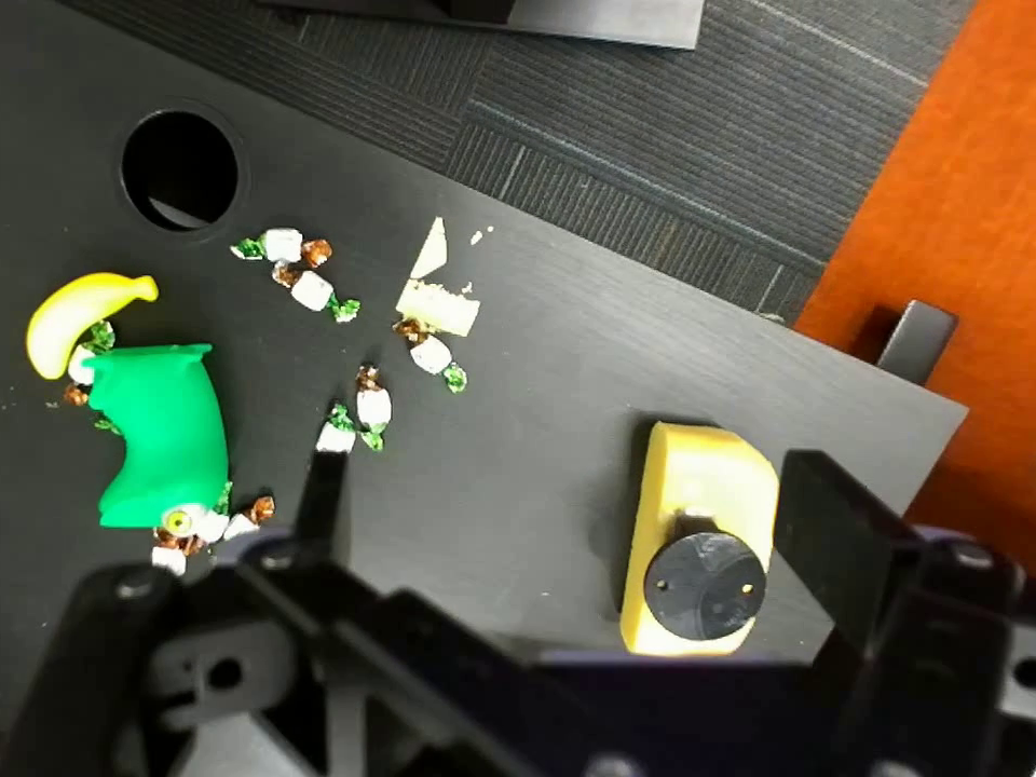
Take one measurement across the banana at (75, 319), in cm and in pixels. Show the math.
Real size ≈ 8.4 cm
Endpoints: (28, 358), (128, 277)
Size in pixels = √((128 − 28)² + (358 − 277)²) = 129 px
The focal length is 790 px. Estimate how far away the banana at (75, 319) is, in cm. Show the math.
Depth = focal length × real size / size in pixels = 790 × 8.4 / 129 = 51.4 cm
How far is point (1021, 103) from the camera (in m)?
1.197
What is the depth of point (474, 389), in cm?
52.8
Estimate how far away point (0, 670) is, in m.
0.587
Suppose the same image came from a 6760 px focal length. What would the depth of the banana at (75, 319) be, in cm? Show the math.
Depth = focal length × real size / size in pixels = 6760 × 8.4 / 129 = 440.2 cm
